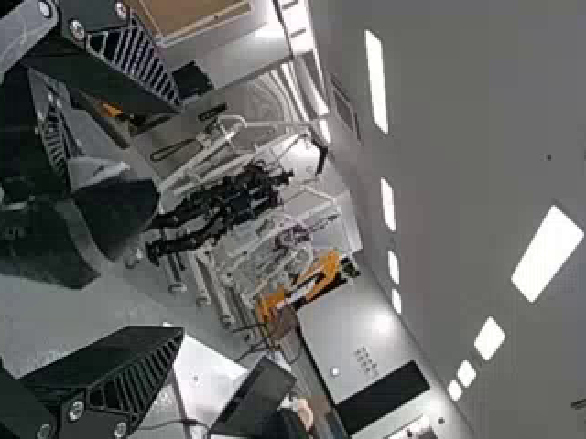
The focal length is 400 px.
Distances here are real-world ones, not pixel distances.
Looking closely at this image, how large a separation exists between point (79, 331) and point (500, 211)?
10.036 ft

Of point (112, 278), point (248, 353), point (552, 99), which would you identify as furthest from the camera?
point (248, 353)

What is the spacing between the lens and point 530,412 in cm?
472.2

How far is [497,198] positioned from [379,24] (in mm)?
1908

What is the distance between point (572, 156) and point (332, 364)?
746.2 centimetres

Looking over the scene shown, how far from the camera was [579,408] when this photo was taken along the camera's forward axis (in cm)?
344.3

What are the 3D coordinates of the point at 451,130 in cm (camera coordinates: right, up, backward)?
(135.8, 76.1, -329.0)

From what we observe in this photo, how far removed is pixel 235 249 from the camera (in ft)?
17.82

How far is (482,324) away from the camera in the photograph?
484.7 centimetres

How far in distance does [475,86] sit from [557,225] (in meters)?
1.10

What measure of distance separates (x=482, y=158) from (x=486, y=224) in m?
0.75

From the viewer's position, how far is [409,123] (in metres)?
4.03

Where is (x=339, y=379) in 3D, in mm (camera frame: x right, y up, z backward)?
(1028, -3475, -8557)

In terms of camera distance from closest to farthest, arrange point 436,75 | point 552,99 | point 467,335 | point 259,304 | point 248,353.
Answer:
point 552,99
point 436,75
point 248,353
point 467,335
point 259,304

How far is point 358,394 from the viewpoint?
844.5cm

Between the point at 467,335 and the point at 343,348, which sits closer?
the point at 467,335

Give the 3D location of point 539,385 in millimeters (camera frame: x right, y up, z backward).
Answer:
(2684, -1811, -4094)

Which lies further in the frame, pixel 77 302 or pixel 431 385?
pixel 431 385

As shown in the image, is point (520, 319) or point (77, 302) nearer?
point (77, 302)

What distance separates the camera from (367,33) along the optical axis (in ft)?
12.94

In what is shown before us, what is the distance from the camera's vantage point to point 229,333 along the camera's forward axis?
177.07 inches

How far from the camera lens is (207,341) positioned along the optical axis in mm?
3732

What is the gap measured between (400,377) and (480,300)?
451.2 centimetres
